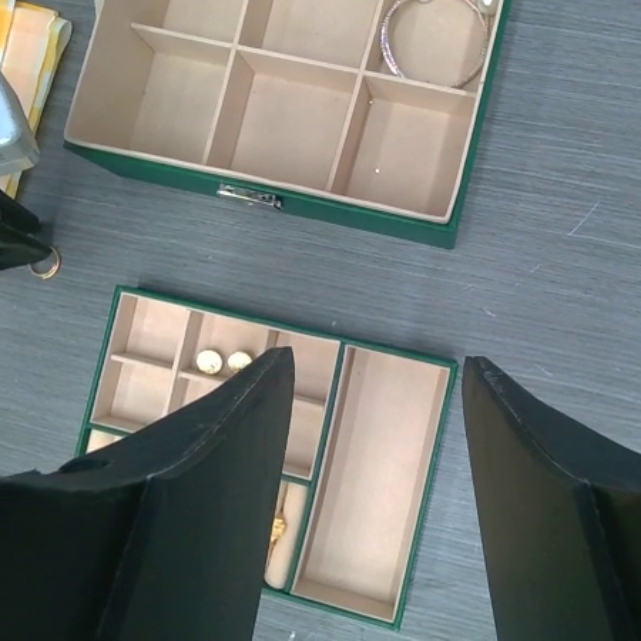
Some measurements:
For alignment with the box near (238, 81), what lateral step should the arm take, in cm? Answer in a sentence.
To line the gripper up with the box near (238, 81), it needs to move 9.0 centimetres left.
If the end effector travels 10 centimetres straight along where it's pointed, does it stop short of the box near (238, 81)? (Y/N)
Y
